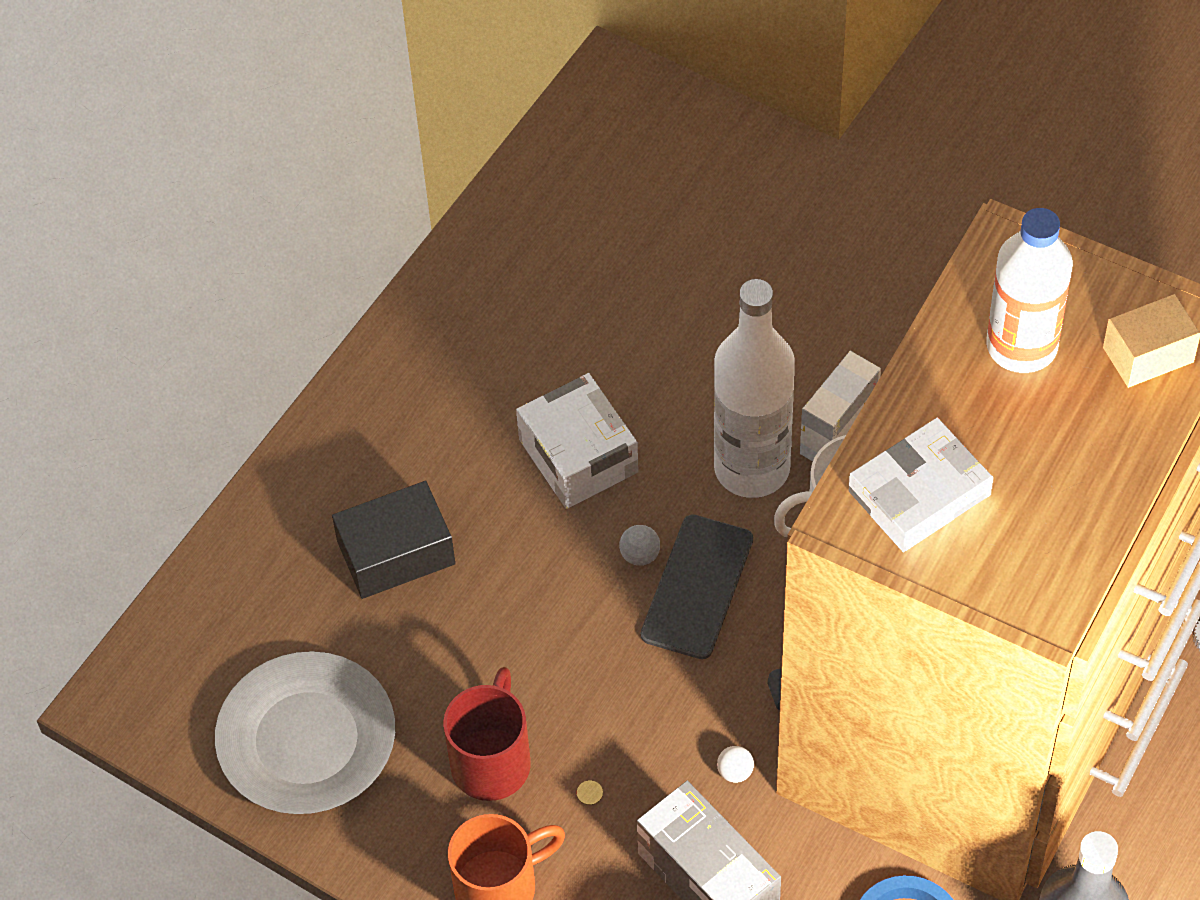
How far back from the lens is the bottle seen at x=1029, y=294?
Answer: 245 cm
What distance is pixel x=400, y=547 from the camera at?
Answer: 295 cm
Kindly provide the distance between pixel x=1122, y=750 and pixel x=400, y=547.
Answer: 71 cm
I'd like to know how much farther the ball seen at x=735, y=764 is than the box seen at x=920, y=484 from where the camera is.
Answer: 39 cm
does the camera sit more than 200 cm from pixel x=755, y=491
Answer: yes
